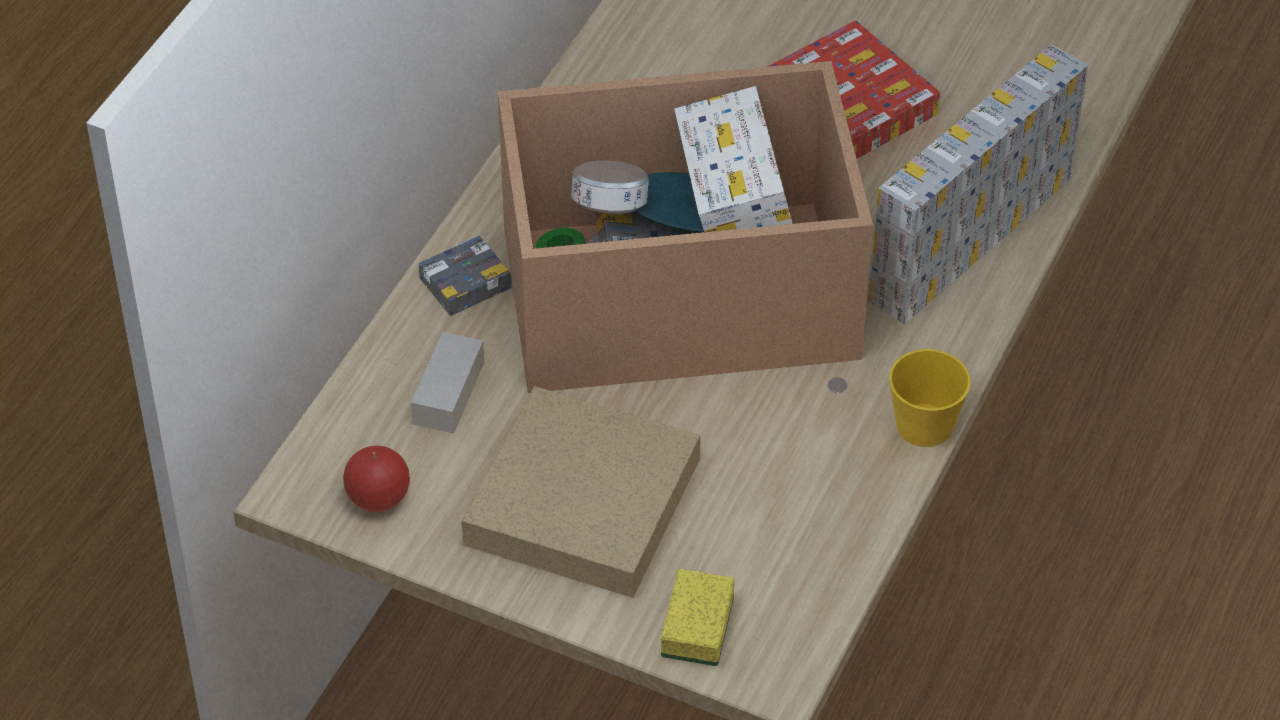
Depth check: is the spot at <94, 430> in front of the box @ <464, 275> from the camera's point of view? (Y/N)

N

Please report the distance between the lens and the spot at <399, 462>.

Roughly 3.24 m

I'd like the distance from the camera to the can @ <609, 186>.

Roughly 3.32 m

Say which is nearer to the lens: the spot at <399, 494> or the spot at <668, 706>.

The spot at <399, 494>

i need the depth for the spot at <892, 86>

Roughly 3.65 m

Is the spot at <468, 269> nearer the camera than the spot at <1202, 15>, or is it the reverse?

The spot at <468, 269>

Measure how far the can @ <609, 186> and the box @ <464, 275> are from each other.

Roughly 0.24 m

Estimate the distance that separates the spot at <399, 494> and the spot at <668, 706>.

Roughly 0.79 m

